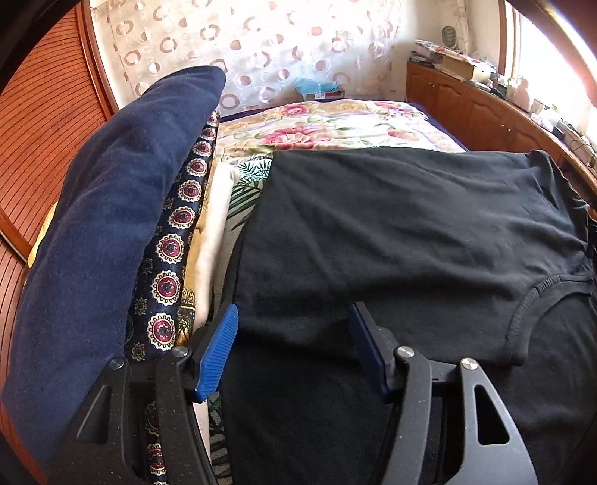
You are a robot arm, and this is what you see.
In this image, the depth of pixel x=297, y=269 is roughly 12.8cm.
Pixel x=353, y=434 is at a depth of 8.1cm.
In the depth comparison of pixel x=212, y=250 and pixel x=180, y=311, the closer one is pixel x=180, y=311.
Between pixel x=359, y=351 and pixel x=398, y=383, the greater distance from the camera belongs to pixel x=359, y=351.
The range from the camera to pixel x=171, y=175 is 10.0cm.
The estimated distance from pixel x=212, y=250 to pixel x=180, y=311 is 5.6cm.
